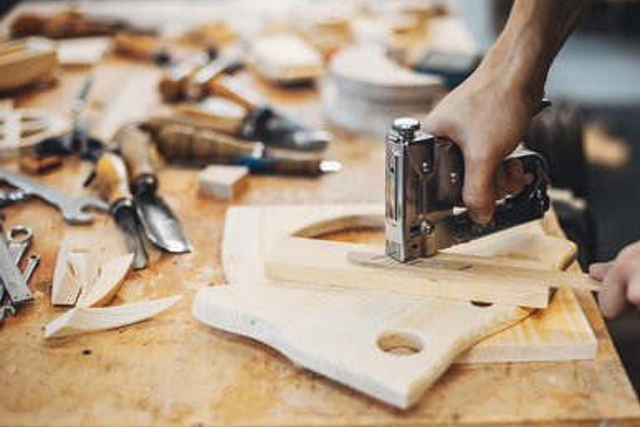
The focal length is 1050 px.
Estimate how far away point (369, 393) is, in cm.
89.8
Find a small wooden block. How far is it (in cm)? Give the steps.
Position in the image: (397, 282)
Edge pixels: (268, 259), (546, 292)
Apparent span = √((546 - 268)² + (292 - 259)²) = 280 px
Actual span ≈ 27.0 cm
Depth = focal length · actual span / apparent span = 1050 · 27.0 / 280 = 101.2 cm
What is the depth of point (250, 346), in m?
0.973
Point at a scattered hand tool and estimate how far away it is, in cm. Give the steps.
Position in the image: (235, 153)
Edge pixels: (154, 136), (339, 169)
Apparent span = √((339 - 154)² + (169 - 136)²) = 188 px
Actual span ≈ 23.8 cm
Depth = focal length · actual span / apparent span = 1050 · 23.8 / 188 = 132.9 cm
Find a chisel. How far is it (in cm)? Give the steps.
Position in the image: (121, 204)
Edge pixels: (106, 153), (143, 267)
Apparent span = √((143 - 106)² + (267 - 153)²) = 120 px
Actual span ≈ 13.8 cm
Depth = focal length · actual span / apparent span = 1050 · 13.8 / 120 = 120.8 cm
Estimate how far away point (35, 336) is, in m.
0.987
